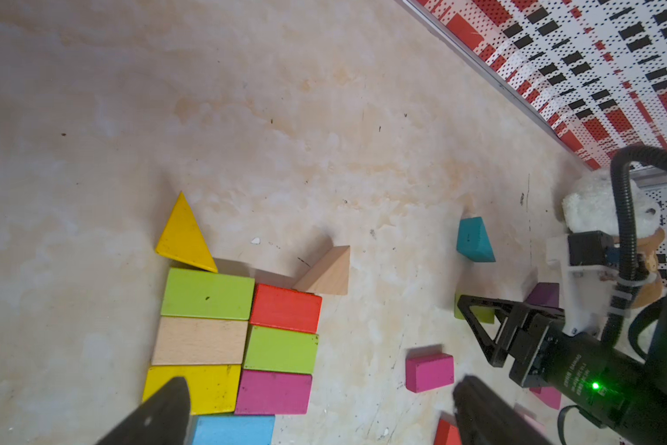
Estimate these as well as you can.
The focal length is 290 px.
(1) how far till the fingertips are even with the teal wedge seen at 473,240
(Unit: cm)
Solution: 25.3 centimeters
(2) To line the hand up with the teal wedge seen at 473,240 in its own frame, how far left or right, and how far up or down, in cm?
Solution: 18.6 centimeters right and 8.9 centimeters down
